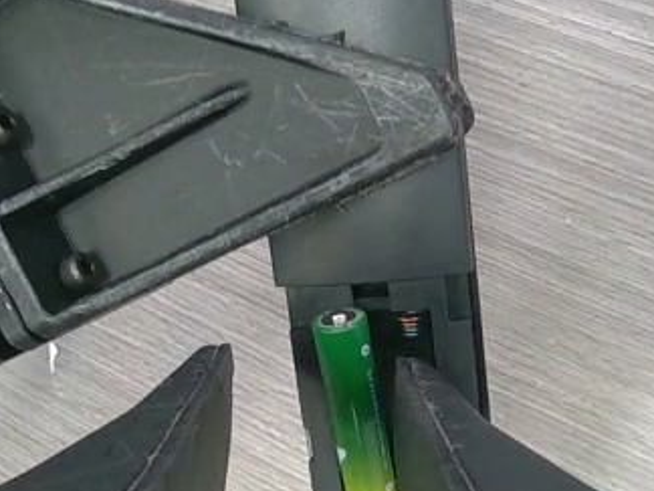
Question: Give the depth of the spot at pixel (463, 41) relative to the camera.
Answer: around 34.3 centimetres

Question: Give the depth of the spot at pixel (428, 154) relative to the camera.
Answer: around 13.1 centimetres

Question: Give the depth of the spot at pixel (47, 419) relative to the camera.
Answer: around 36.6 centimetres

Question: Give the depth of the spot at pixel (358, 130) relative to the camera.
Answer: around 13.2 centimetres

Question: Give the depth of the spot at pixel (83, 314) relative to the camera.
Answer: around 13.8 centimetres

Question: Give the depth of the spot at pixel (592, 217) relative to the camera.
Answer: around 31.8 centimetres

